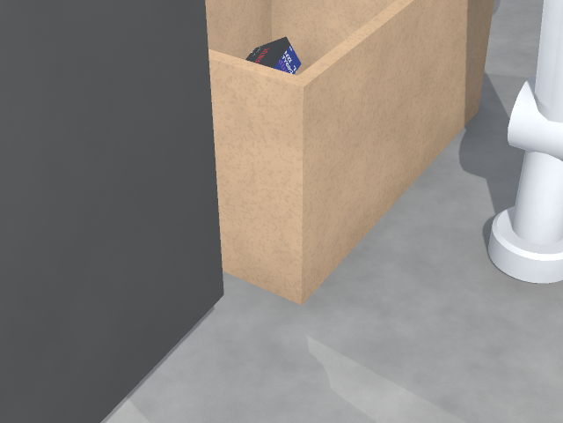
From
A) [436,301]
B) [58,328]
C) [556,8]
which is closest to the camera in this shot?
[58,328]

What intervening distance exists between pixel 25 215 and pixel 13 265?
0.024m

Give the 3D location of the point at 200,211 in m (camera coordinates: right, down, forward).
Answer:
(-0.049, 0.000, 0.524)

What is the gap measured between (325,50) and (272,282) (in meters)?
0.425

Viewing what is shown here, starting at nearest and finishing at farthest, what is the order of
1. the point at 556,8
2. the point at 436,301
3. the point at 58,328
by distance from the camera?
1. the point at 58,328
2. the point at 556,8
3. the point at 436,301

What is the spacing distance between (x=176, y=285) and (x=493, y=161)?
53.8cm

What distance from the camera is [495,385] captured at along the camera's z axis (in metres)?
0.707

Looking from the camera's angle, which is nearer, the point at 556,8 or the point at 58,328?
the point at 58,328

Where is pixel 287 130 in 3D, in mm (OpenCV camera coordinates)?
(4, -63, 683)

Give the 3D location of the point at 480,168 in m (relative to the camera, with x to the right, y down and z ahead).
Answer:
(0.216, -0.046, 0.953)

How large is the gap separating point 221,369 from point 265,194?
5.88 inches

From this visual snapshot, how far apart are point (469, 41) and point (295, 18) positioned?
261 millimetres

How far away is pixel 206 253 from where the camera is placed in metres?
0.546

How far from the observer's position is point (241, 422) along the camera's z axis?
679 millimetres

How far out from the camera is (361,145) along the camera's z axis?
782mm

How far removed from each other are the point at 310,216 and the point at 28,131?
1.271 feet

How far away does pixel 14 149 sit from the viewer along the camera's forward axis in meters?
0.372

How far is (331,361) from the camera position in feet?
2.392

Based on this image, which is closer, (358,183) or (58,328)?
(58,328)

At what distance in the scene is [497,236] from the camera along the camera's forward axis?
0.808 metres

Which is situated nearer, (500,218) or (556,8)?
(556,8)

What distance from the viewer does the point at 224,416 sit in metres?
0.684

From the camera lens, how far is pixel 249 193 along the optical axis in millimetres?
745
